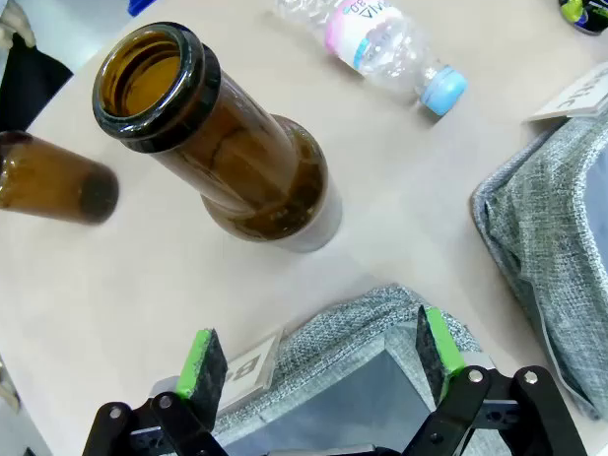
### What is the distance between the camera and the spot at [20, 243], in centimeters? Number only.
29.3

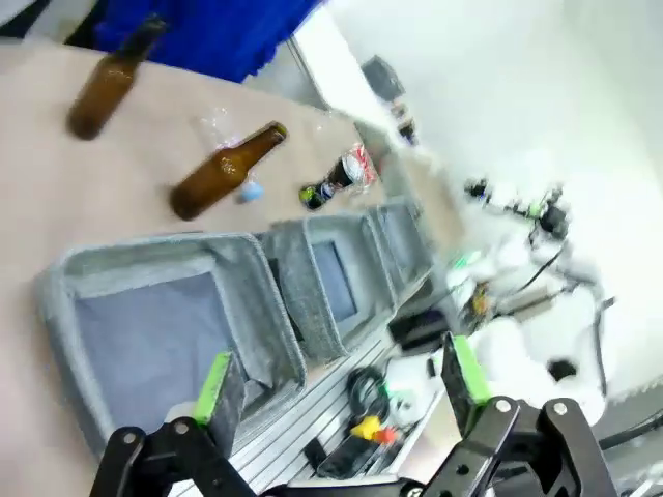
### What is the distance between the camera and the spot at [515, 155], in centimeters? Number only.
295.8

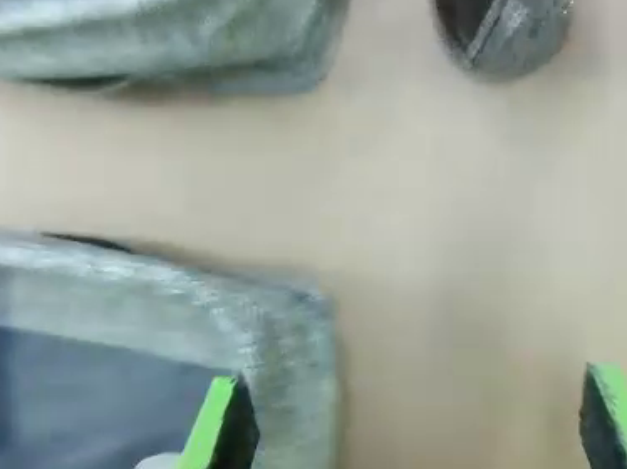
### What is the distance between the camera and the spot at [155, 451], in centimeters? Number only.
25.6

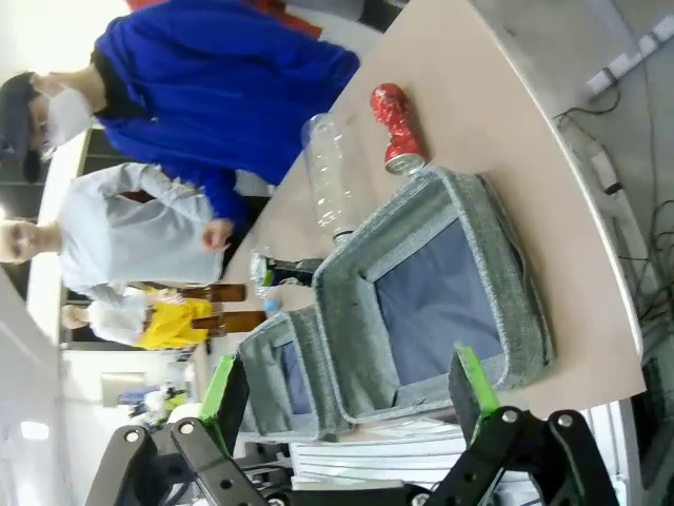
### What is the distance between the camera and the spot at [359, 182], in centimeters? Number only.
62.2

